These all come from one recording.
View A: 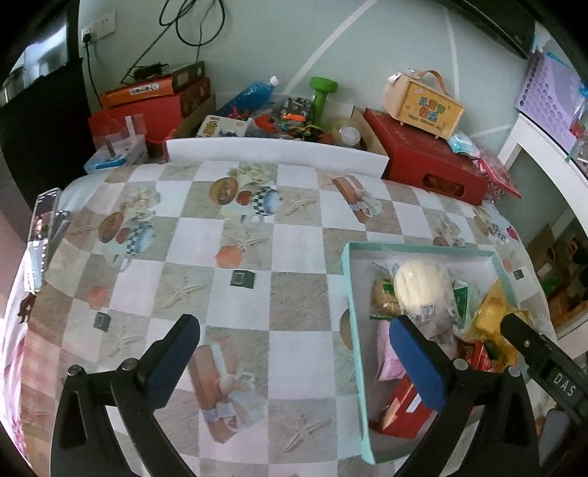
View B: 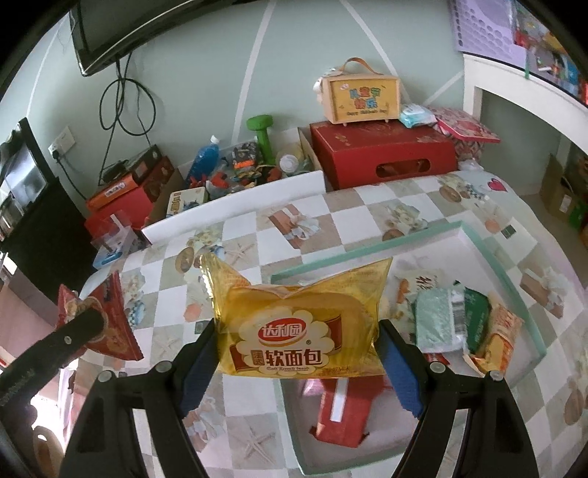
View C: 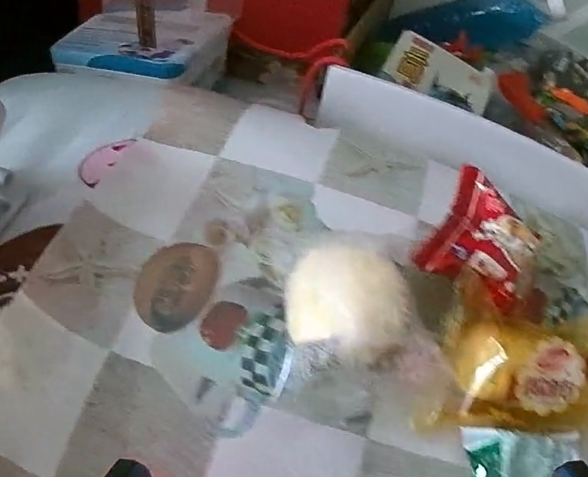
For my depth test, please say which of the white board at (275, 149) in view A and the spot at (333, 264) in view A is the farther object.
the white board at (275, 149) in view A
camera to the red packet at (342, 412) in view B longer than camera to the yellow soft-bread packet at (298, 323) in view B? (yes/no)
yes
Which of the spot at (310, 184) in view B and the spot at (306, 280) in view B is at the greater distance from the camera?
the spot at (310, 184) in view B
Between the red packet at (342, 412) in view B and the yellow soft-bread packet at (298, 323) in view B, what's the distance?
11.4cm
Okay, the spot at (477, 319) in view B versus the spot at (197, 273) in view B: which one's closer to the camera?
the spot at (477, 319) in view B
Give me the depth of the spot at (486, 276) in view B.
23.0cm
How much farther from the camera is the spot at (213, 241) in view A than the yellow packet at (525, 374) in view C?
7.8cm
